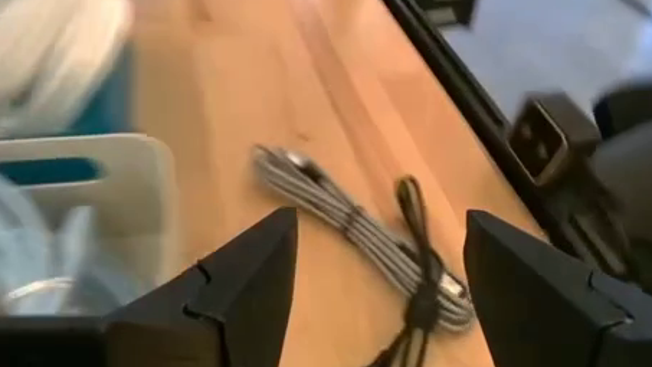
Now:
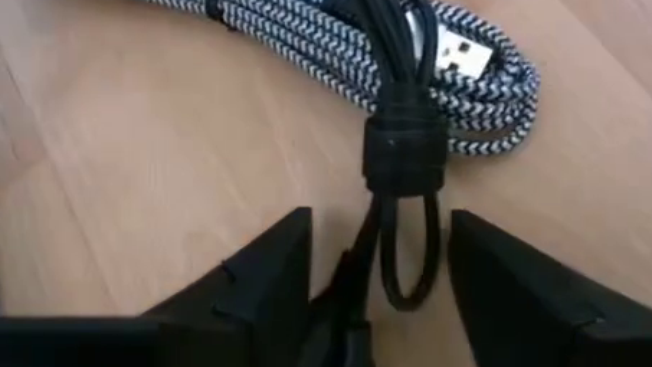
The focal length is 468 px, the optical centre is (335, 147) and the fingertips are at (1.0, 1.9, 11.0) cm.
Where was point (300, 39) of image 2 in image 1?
[383, 255]
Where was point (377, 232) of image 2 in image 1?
[403, 341]
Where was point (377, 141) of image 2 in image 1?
[414, 304]
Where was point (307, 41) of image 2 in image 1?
[387, 257]
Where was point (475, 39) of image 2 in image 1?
[456, 282]
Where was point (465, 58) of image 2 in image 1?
[451, 287]
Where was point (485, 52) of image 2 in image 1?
[459, 288]
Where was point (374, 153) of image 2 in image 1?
[411, 307]
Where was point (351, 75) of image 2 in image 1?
[402, 277]
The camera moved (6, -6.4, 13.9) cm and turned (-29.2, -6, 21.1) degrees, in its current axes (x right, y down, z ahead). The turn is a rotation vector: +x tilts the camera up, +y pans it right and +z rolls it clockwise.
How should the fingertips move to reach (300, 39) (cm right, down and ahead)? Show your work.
In image 1: (383, 255)
Lens distortion: small
With the camera's turn undone = (383, 255) rotated by (29.2, 6, -21.1) degrees = (427, -20)
Disparity in x = 427 - 300 = 127 px
Pixels from centre = 427 - 335 = 92 px
Depth = (focal length × move right - pixels from centre × move ahead) / disparity = (468 × 6 - 92 × 13.9) / 127 = (2808 - 1278.8) / 127 = 1529.2 / 127 = 12.0 cm
Right of the camera = (x - centre x) × depth / focal length = (300 - 335) × 12.0 / 468 = -0.9 cm
Down from the camera = (y - centre y) × depth / focal length = (39 - 147) × 12.0 / 468 = -2.8 cm
From the fingertips = (right, down, depth) - fingertips = (-0.9, -2.8, 12.0) - (1.0, 1.9, 11.0) = (-1.9, -4.7, 1.0) cm
Would the fingertips close on that exact spot? no
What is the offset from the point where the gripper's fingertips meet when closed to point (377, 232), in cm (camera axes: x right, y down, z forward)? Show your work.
In image 1: (403, 341)
Lens distortion: small
With the camera's turn undone = (403, 341) rotated by (29.2, 6, -21.1) degrees = (469, 54)
Disparity in y = 54 - 232 = -178 px
Pixels from centre = 54 - 147 = -93 px
Depth = (focal length × move down - pixels from centre × move ahead) / disparity = (468 × (-6.4) - (-93) × 13.9) / (-178) = (-2995.2 - (-1292.7)) / (-178) = -1702.5 / (-178) = 9.6 cm
Right of the camera = (x - centre x) × depth / focal length = (377 - 335) × 9.6 / 468 = 0.9 cm
Down from the camera = (y - centre y) × depth / focal length = (232 - 147) × 9.6 / 468 = 1.7 cm
From the fingertips = (right, down, depth) - fingertips = (0.9, 1.7, 9.6) - (1.0, 1.9, 11.0) = (-0.1, -0.2, -1.4) cm
Would the fingertips close on that exact spot? yes
